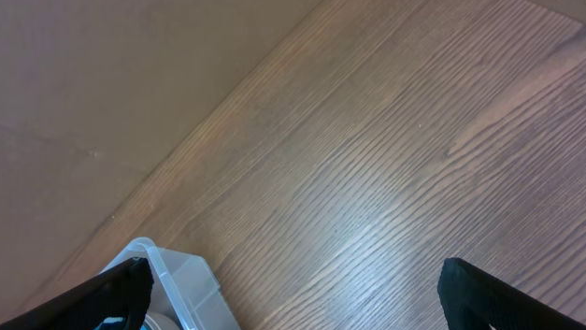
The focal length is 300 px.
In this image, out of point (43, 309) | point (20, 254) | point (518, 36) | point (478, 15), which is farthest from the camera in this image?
point (20, 254)

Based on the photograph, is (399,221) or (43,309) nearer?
(43,309)

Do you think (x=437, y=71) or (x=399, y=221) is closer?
(x=399, y=221)

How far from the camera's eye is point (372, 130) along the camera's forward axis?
0.485 m

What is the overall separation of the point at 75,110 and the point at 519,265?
644mm

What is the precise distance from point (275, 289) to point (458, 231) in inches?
10.85

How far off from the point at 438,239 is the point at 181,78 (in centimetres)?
48.0

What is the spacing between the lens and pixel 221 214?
0.540 m

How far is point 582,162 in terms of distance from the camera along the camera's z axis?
1.230 feet

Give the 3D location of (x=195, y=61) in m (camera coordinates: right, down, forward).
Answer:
(-0.168, -0.179, 0.521)

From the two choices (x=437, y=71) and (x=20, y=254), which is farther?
(x=20, y=254)

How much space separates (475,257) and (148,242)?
433 millimetres

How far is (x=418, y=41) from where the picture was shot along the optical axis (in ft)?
1.642

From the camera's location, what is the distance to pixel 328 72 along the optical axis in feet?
1.792

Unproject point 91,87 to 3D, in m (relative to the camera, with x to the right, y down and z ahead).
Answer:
(-0.299, -0.115, 0.442)

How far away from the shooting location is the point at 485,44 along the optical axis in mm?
459

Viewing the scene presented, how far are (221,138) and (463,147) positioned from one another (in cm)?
41.3

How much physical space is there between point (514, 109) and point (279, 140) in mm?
354

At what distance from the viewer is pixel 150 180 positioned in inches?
24.62

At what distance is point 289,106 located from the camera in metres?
0.555

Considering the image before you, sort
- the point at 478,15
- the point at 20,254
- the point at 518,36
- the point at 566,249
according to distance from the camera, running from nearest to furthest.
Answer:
the point at 566,249 → the point at 518,36 → the point at 478,15 → the point at 20,254

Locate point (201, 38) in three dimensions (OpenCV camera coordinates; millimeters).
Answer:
(-152, -209, 499)

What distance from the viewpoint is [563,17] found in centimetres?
43.1
